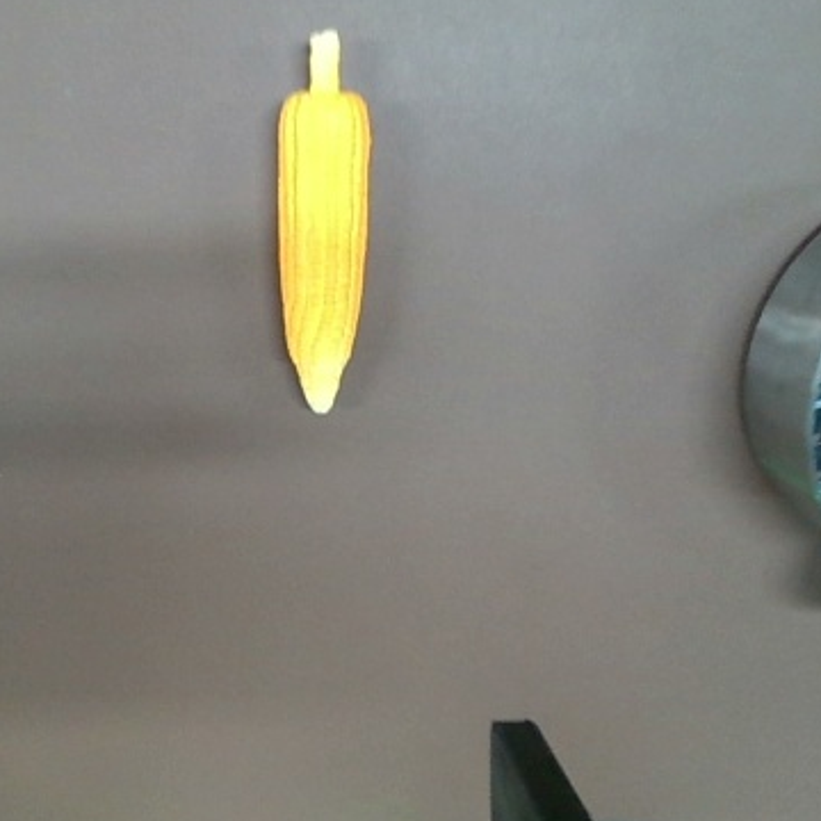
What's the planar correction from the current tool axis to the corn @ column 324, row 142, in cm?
right 3.0 and up 16.6

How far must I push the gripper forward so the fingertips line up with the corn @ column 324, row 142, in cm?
31.8

